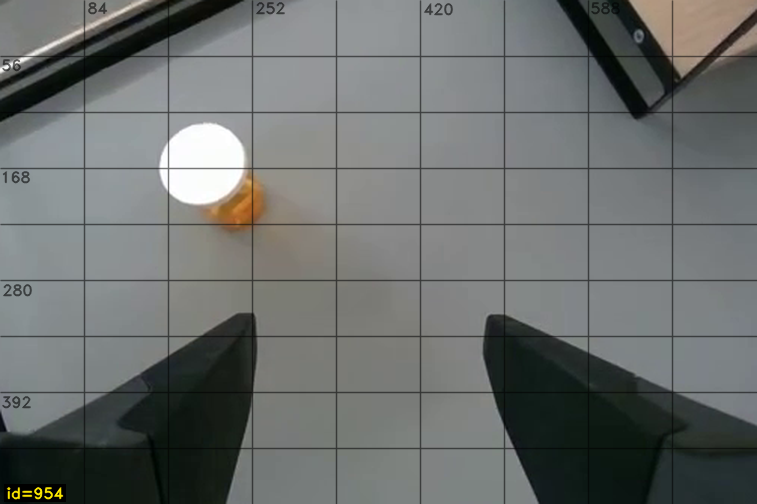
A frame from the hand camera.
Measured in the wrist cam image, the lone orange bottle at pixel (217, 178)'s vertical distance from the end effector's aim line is 0.005 m up.
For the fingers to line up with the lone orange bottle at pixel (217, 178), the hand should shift 0.067 m to the left.
